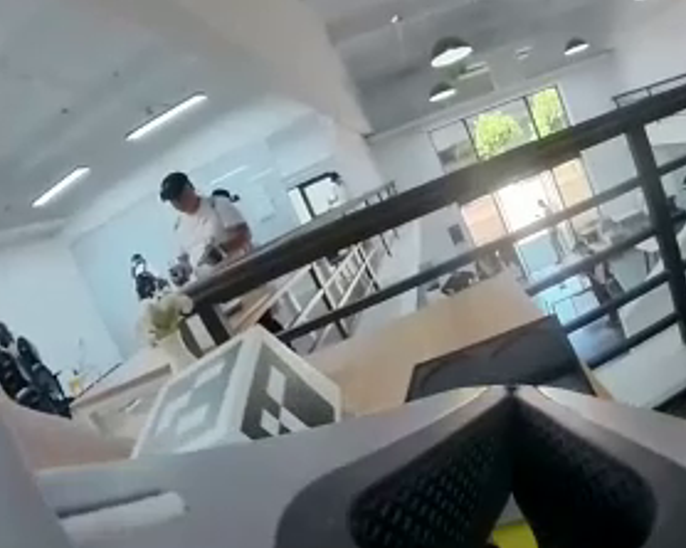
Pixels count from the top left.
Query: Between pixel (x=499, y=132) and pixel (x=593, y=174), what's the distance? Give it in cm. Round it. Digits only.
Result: 283
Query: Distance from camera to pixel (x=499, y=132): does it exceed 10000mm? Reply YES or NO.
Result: NO
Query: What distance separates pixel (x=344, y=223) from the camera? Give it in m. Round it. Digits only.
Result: 1.09
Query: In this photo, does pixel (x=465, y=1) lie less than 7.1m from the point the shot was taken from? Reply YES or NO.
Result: YES
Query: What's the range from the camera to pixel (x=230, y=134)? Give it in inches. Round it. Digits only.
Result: 220
